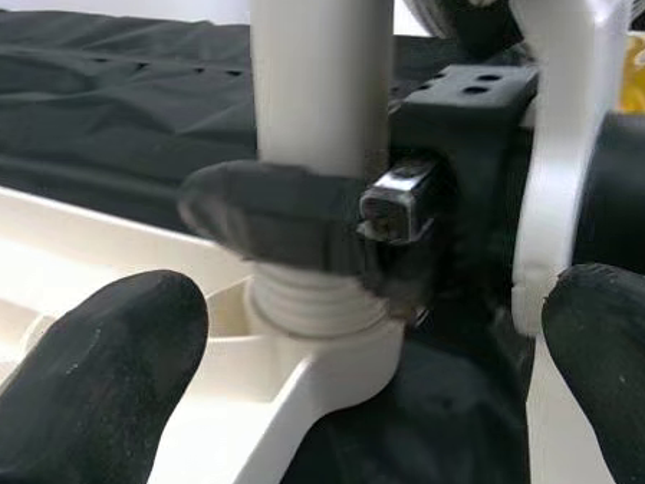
[request] Is it the case that pixel column 288, row 345 is closer to the camera than pixel column 312, row 141? Yes or no?
[reply] no
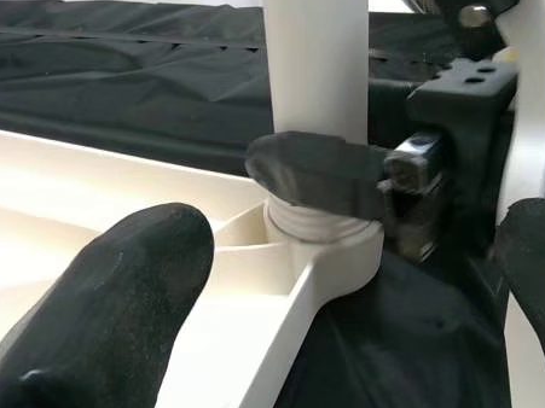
[request] Is it the case that pixel column 541, row 280 is closer to the camera than pixel column 193, row 181? Yes or no?
[reply] yes
